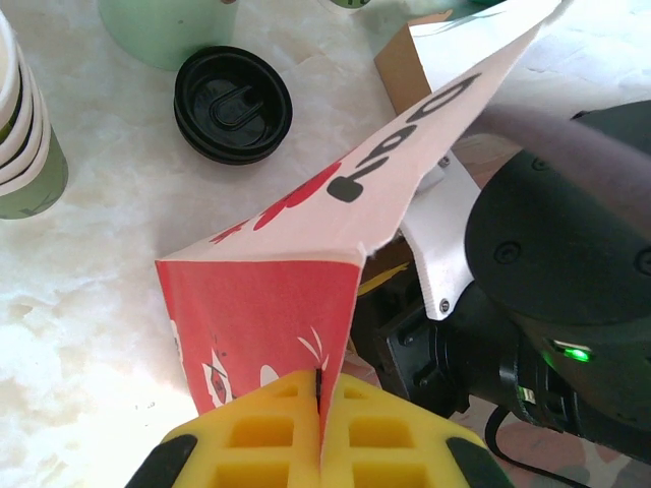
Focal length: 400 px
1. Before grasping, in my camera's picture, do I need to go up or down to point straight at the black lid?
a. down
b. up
b
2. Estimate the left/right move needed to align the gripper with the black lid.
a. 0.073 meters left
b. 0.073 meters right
a
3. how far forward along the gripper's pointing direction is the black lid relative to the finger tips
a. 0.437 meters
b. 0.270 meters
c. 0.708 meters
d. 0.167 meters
b
